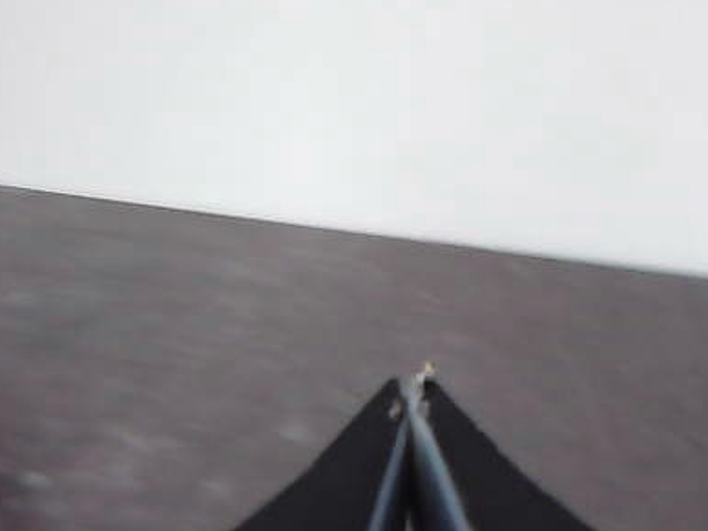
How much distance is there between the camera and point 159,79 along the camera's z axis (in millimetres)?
834

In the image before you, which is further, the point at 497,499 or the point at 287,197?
the point at 287,197

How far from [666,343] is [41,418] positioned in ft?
1.48

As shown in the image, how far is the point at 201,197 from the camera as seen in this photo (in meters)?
0.87

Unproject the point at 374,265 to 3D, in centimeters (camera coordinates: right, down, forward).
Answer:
(1.9, 0.0, 75.9)

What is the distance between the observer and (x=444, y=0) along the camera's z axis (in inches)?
28.98

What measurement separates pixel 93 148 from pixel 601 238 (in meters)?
0.53

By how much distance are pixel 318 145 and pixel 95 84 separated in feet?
0.78

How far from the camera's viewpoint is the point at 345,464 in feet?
0.32

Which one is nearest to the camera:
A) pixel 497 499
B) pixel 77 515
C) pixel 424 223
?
pixel 497 499

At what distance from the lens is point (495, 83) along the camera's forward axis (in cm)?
75.3

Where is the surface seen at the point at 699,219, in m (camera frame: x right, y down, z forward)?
(0.325, -0.043, 0.754)

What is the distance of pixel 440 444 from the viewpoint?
0.10m

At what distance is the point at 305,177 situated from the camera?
83.6 centimetres

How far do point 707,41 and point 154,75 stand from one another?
0.53m

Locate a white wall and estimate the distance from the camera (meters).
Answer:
(396, 8), 0.749 meters

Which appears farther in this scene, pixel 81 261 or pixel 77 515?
pixel 81 261

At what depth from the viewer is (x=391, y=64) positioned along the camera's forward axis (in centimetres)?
77.1
